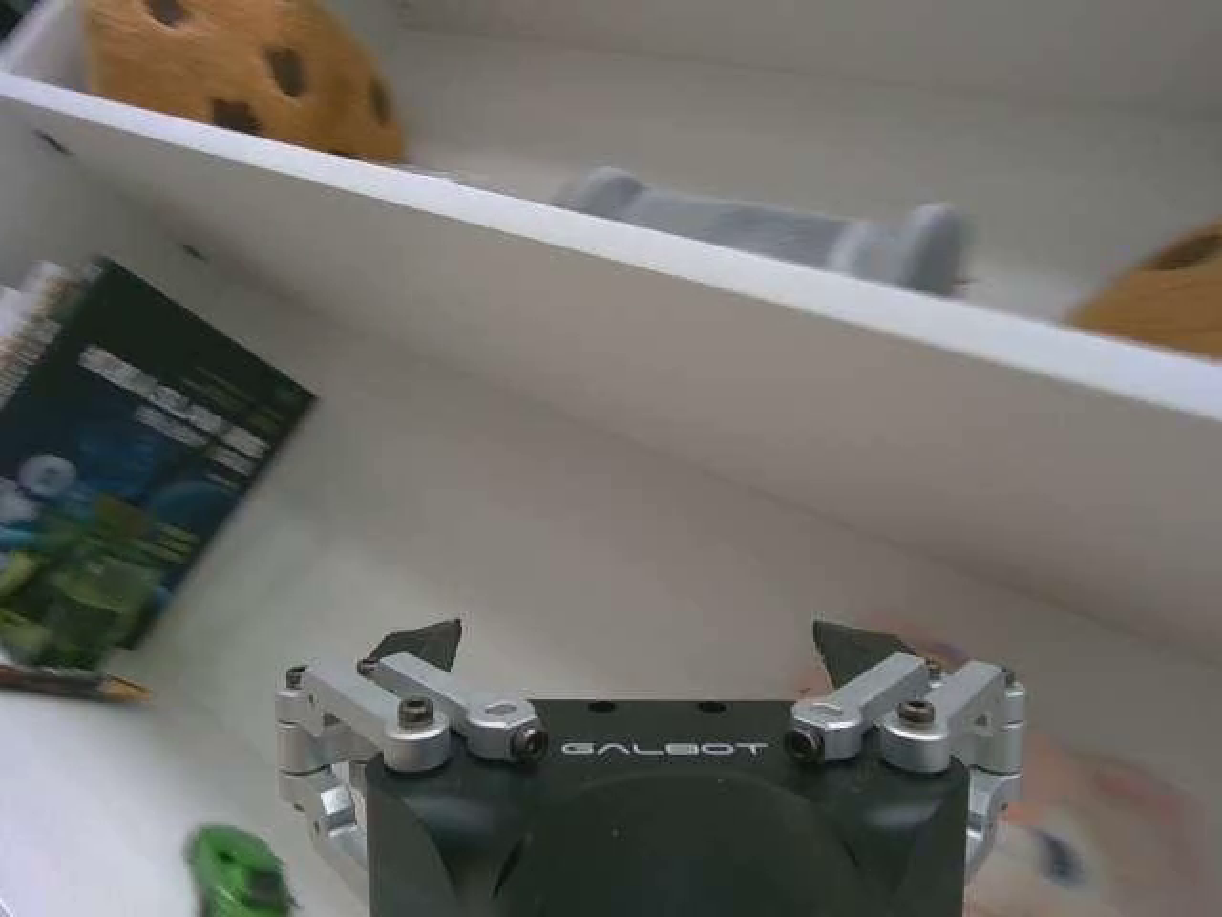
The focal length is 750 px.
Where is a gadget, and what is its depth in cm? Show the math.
Position in the image: (235, 870)
Edge pixels: (188, 870), (283, 870)
Apparent span = 283 - 188 = 95 px
True span: about 4.6 cm
Distance = focal length * true span / apparent span = 750 * 4.6 / 95 = 36.3 cm
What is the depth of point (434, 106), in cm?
76.0
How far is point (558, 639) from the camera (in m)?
0.501
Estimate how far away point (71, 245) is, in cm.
63.4
